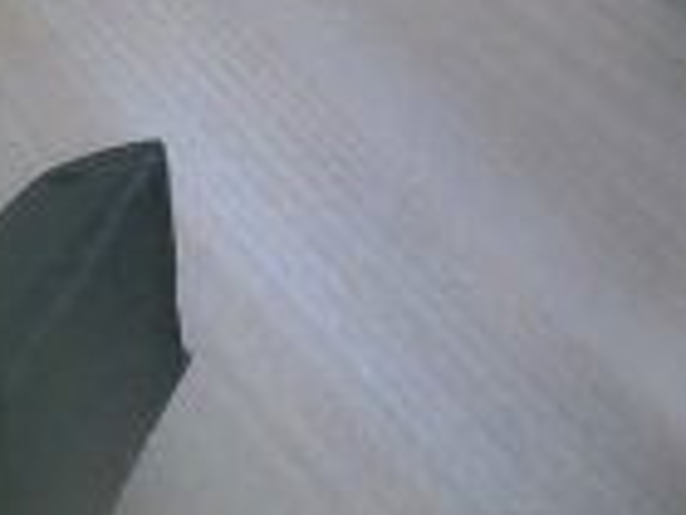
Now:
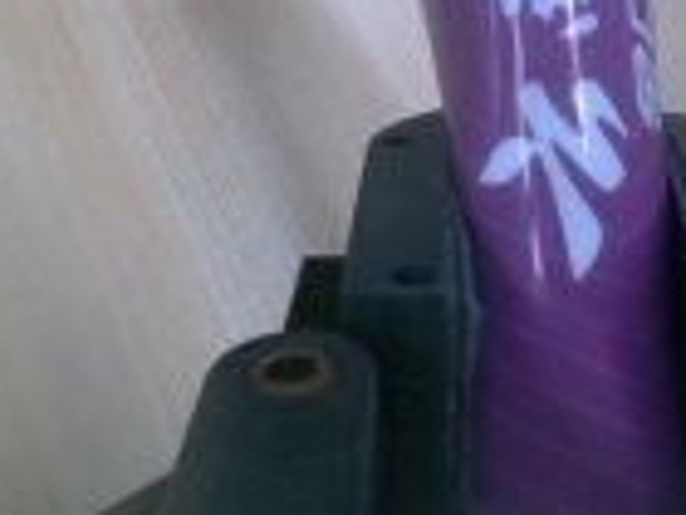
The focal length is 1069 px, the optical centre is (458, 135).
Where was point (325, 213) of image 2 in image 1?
out of view
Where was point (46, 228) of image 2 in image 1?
out of view
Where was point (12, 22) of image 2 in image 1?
out of view
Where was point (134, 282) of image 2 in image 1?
out of view
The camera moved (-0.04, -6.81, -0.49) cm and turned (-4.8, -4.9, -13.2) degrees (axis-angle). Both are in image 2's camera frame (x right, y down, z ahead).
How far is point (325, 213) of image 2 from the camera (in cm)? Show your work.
Same point in image 1: out of view, so can't triangulate
Estimated depth ≈ 18.5 cm
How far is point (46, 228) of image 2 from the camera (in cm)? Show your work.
Same point in image 1: out of view, so can't triangulate
Estimated depth ≈ 18.0 cm
